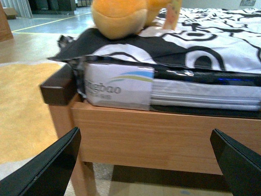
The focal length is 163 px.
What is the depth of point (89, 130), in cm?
31.0
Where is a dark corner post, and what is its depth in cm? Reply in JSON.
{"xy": [59, 87], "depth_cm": 25.1}
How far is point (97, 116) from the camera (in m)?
0.29
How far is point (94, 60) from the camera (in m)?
0.26
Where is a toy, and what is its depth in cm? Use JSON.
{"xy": [122, 16], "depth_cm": 25.9}
